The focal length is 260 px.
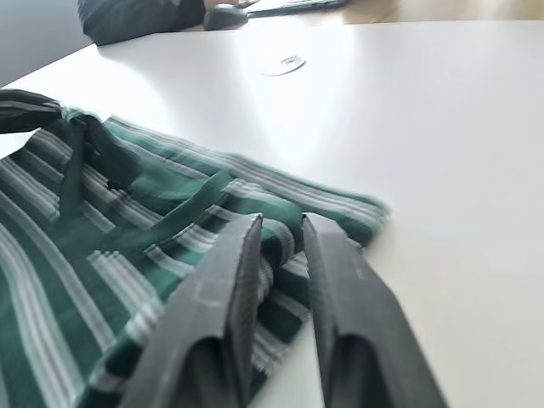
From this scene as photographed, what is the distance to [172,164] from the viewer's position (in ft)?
0.767

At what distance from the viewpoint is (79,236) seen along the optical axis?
19.1 cm

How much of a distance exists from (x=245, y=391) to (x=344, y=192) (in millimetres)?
132

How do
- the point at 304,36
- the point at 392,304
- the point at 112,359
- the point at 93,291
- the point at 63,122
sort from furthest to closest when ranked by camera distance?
the point at 304,36
the point at 63,122
the point at 93,291
the point at 112,359
the point at 392,304

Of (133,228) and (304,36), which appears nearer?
(133,228)

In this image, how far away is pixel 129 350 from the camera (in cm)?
11.3

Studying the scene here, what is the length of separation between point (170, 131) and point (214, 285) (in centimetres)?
27.4

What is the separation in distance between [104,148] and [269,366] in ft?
0.759

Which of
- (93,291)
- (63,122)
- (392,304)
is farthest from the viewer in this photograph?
(63,122)

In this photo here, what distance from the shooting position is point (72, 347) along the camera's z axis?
0.138m

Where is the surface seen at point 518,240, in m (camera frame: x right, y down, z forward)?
(0.123, 0.013, 0.129)

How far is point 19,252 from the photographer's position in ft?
0.630

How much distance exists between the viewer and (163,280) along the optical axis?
14.7 cm

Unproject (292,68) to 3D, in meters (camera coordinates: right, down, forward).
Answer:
(0.023, -0.193, 0.339)

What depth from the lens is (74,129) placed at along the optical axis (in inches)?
9.61

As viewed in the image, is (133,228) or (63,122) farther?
(63,122)

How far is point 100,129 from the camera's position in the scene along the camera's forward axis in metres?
0.240

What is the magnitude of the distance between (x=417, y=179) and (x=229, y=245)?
146 mm

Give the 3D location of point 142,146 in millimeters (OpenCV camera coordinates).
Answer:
(-139, -73, 270)

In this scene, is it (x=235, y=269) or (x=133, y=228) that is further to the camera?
(x=133, y=228)

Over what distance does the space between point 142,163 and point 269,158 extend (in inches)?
4.61

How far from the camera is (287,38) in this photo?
41.6 centimetres

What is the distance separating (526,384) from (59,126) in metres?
0.401
